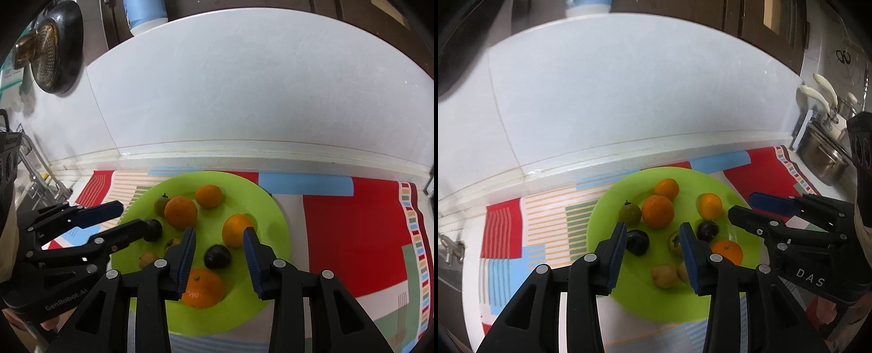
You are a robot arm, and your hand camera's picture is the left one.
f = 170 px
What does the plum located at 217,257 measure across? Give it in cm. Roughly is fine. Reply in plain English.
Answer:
The plum located at 217,257 is approximately 3 centimetres in width.
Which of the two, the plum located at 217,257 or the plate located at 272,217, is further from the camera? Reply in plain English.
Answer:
Given the plum located at 217,257 and the plate located at 272,217, the farther one from the lens is the plate.
